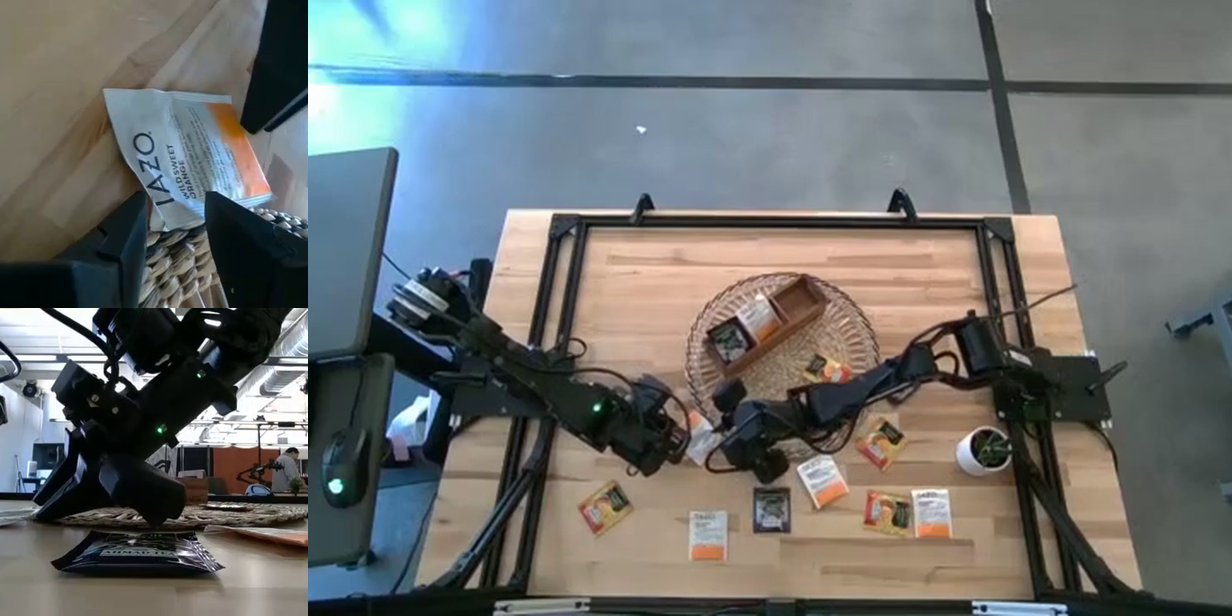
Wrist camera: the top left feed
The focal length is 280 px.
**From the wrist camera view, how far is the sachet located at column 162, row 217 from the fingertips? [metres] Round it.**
0.01 metres

